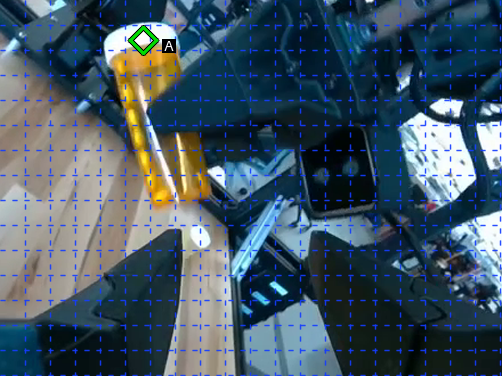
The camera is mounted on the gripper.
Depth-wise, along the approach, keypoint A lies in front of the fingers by 56mm.
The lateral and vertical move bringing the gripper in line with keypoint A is 40mm left and 59mm up.
